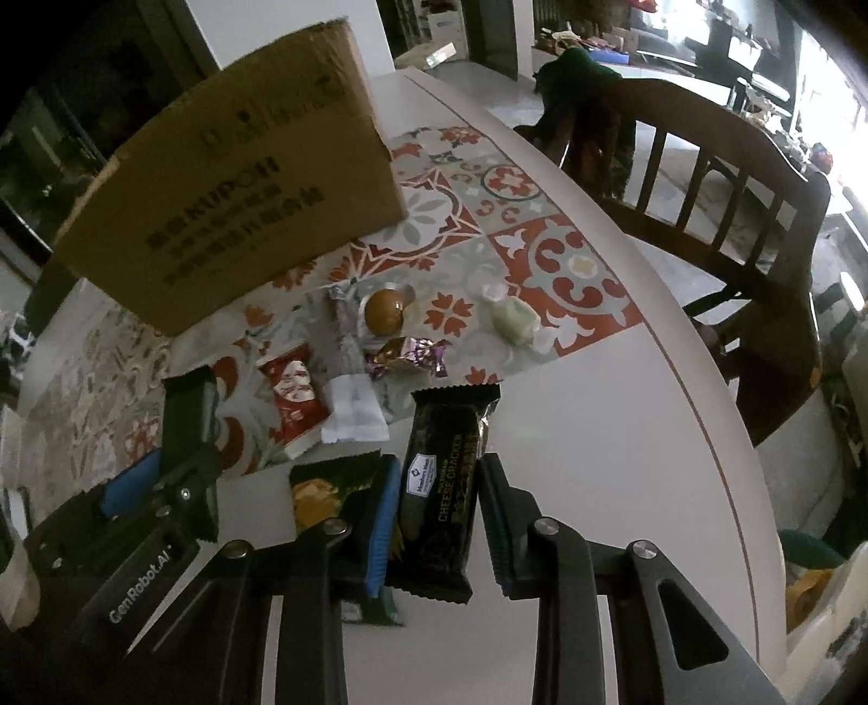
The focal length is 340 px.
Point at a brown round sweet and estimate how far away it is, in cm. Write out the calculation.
Location: (384, 309)
Endpoints: (382, 335), (385, 289)
Apparent size = sqrt((385 - 382)^2 + (335 - 289)^2) = 46 px
True size: about 2.7 cm
Depth = focal length * true size / apparent size = 340 * 2.7 / 46 = 20.0 cm
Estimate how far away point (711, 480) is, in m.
0.130
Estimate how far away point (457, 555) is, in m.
0.094
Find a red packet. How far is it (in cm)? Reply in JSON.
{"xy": [302, 412], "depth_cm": 16.3}
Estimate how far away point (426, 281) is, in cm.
20.1
